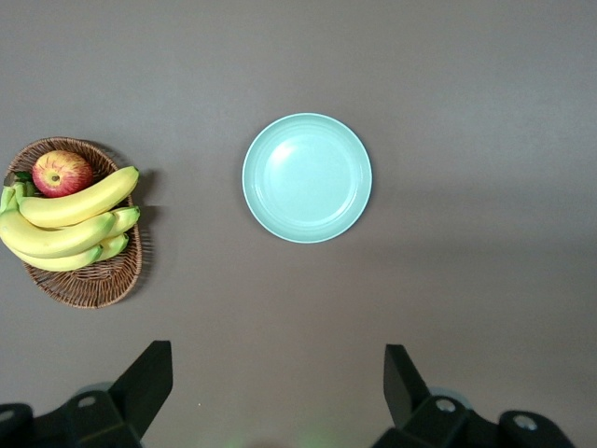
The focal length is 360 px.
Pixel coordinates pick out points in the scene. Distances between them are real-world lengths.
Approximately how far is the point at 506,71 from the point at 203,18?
0.46m

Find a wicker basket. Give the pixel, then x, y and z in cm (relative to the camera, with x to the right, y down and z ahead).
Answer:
(89, 281), at (-36.8, 9.2, 62.2)

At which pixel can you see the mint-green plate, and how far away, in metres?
(307, 178), 0.576 metres

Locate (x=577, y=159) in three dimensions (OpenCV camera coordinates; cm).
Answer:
(43.4, -10.8, 56.2)

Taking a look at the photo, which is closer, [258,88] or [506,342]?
[258,88]

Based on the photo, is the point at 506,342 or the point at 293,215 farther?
the point at 506,342

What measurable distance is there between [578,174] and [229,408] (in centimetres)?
72.2

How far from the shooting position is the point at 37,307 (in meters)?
0.64

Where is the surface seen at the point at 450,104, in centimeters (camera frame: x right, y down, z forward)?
(22.8, -19.0, 55.2)

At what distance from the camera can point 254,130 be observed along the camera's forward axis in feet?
1.86

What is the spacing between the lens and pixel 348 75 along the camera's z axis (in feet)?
1.79

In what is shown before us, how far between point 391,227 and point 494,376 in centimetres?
33.8

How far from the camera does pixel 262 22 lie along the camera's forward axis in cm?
53.5

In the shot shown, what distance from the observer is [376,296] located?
0.62 meters

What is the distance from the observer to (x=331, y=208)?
583 millimetres

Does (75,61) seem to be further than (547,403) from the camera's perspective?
No

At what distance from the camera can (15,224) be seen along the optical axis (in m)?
0.52

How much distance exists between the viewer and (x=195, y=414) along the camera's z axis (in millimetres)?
680

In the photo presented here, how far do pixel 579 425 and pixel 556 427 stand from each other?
2.551ft
